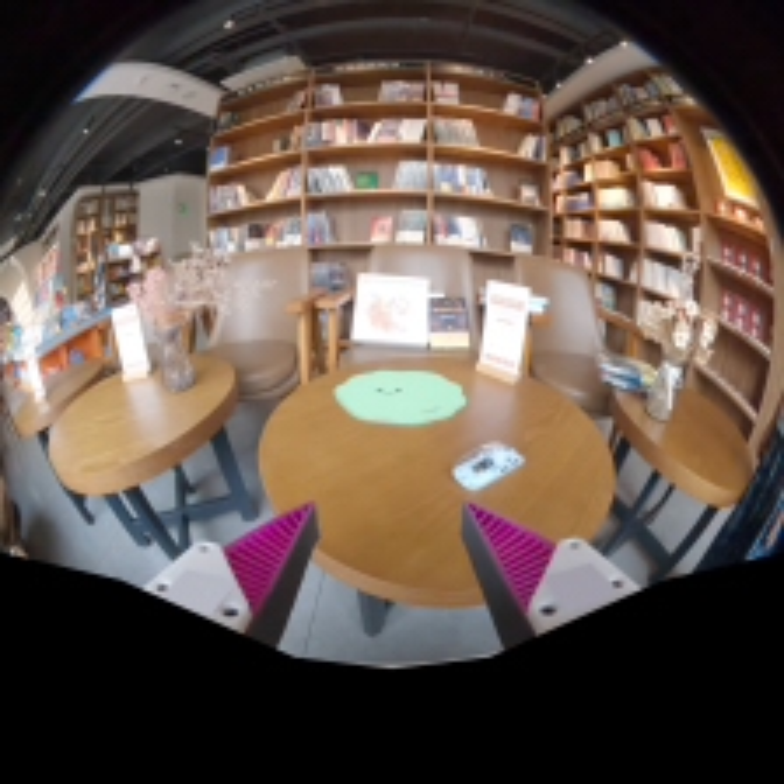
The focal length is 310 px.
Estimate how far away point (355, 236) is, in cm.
219.8
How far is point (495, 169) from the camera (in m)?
1.834
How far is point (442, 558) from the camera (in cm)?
28.6
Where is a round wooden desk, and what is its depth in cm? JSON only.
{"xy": [351, 491], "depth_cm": 37.2}
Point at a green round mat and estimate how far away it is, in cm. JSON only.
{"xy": [400, 397], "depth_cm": 59.7}
